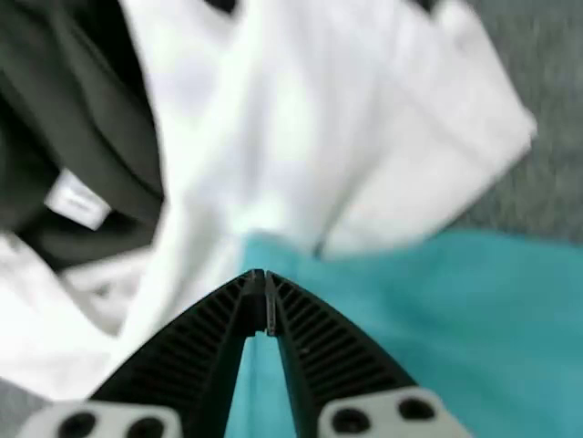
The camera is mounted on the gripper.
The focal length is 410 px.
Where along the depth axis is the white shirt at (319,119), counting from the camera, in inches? approx. 6.2 in
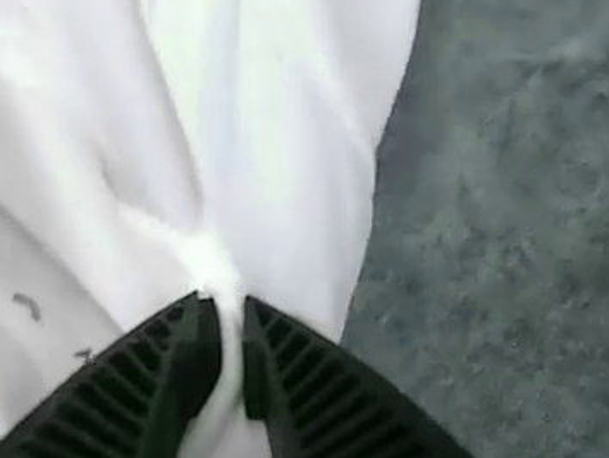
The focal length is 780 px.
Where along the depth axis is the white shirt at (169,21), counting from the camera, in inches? approx. 5.0 in
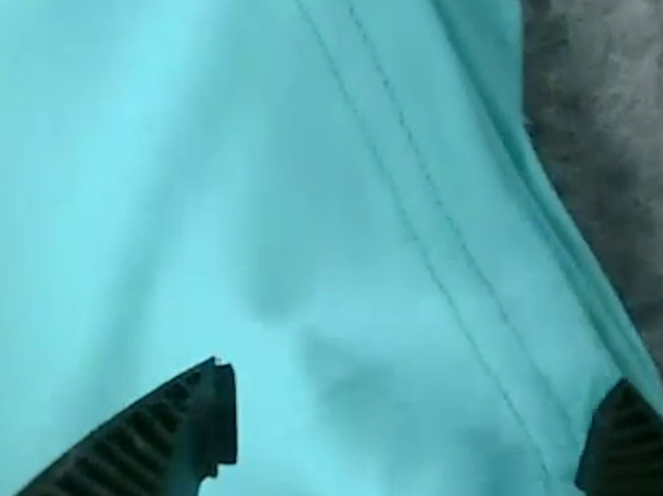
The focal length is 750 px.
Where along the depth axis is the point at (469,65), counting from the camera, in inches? approx. 5.2 in
